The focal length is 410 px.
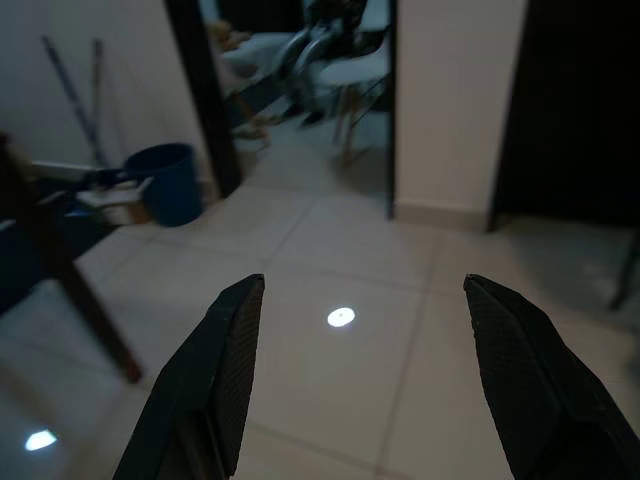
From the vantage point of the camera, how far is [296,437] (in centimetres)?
89.7

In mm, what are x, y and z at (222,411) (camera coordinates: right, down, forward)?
(-17, 32, 74)

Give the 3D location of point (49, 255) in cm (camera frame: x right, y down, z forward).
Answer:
(-54.3, 4.2, 82.5)

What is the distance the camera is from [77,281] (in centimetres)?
86.9

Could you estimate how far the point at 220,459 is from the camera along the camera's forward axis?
7.4cm

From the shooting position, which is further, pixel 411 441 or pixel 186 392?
pixel 411 441

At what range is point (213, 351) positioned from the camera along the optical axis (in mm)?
77

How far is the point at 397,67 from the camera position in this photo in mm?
1219

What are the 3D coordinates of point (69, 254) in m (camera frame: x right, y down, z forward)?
(-0.521, 0.041, 0.855)

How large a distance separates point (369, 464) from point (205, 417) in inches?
36.01

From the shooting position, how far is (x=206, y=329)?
83 millimetres

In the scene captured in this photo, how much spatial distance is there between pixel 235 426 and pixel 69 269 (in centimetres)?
92.4

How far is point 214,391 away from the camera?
2.81 inches

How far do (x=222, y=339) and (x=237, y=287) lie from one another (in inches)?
0.83

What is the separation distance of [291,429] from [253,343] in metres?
0.910

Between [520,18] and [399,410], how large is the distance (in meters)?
1.009

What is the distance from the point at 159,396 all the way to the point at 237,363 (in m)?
0.017

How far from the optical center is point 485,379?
9.4cm

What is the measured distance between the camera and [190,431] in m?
0.067
